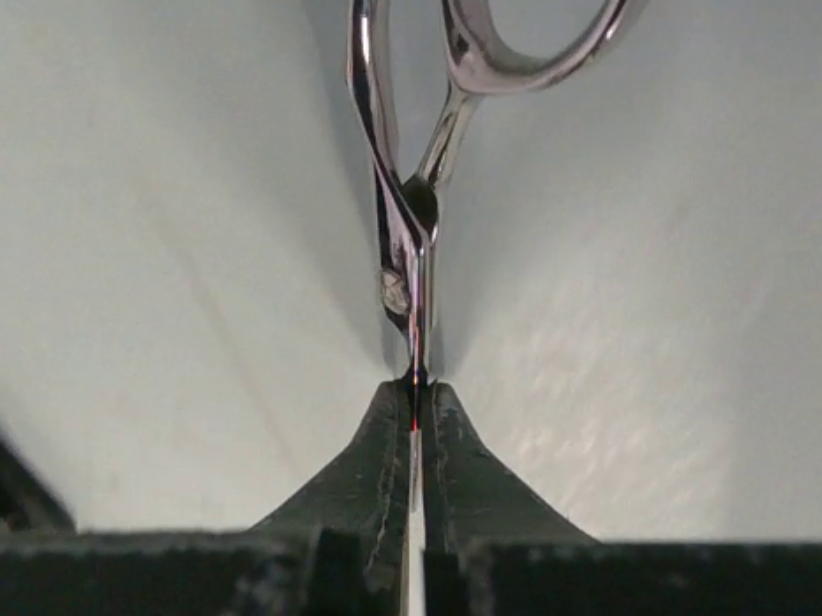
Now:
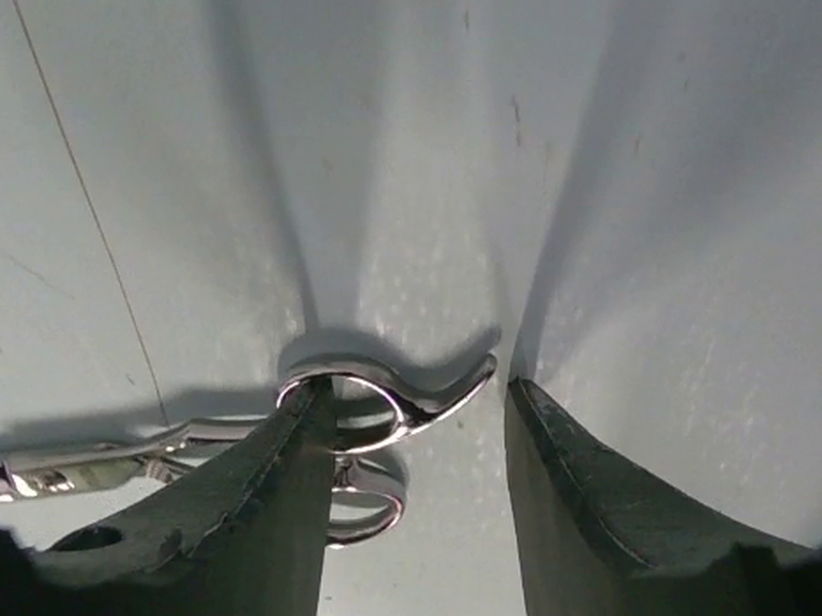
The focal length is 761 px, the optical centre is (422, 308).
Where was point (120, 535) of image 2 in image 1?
on the gripper
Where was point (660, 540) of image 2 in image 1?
on the gripper
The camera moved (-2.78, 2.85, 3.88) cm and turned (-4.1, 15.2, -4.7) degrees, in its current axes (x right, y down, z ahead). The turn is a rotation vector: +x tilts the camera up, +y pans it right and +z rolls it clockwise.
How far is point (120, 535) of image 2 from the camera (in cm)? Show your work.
In image 1: it moves with the camera, so can't triangulate
Estimated depth ≈ 7.4 cm
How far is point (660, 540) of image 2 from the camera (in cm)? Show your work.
In image 1: it moves with the camera, so can't triangulate
Estimated depth ≈ 7.2 cm
